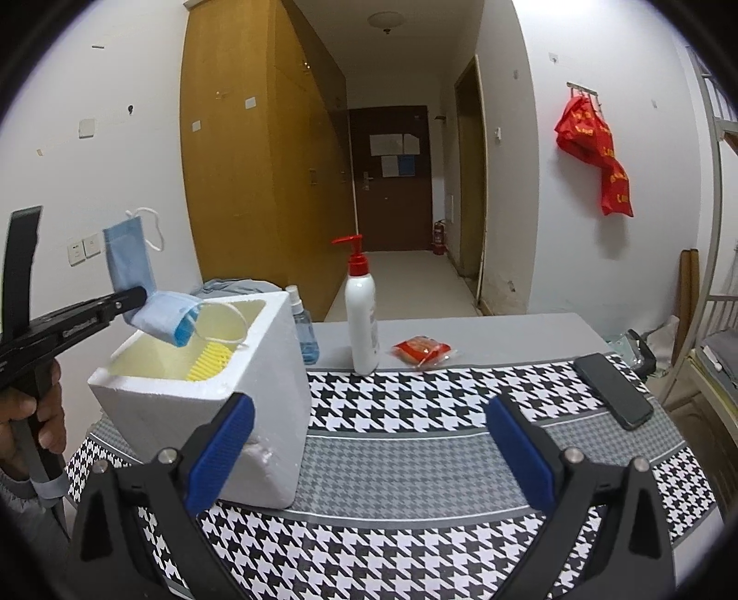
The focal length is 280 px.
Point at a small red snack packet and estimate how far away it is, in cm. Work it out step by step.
Pixel: (421, 351)
Edges: (399, 343), (444, 360)
Size in pixels = sqrt((444 - 399)**2 + (360 - 343)**2) = 48 px
True size ~ 7.7 cm
Depth = focal length * true size / size in pixels = 280 * 7.7 / 48 = 44.9 cm
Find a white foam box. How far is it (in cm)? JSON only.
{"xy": [142, 390], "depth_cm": 15.3}
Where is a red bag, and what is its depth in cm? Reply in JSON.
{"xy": [572, 130], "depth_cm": 78.2}
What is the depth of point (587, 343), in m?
0.419
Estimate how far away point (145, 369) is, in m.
0.228
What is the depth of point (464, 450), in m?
0.278
